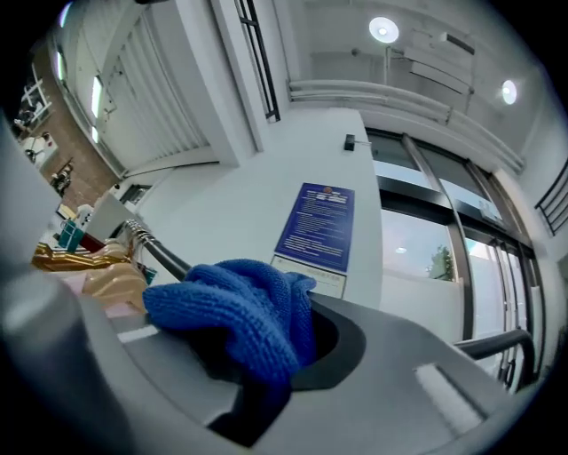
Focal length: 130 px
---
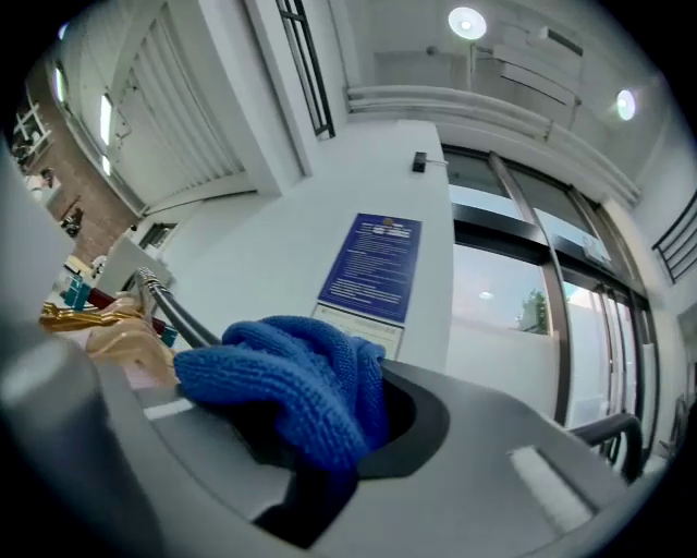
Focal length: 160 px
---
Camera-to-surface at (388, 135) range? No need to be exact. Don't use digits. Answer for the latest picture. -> one hundred thirty-six centimetres
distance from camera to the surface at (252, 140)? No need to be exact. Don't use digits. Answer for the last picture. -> sixty-nine centimetres
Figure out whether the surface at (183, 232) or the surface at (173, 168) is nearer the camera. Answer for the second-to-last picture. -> the surface at (183, 232)
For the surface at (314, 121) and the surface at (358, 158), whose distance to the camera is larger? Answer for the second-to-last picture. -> the surface at (314, 121)
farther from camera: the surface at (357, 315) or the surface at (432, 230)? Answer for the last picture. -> the surface at (432, 230)
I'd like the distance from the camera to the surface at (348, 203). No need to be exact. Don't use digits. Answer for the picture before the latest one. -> sixty-two centimetres
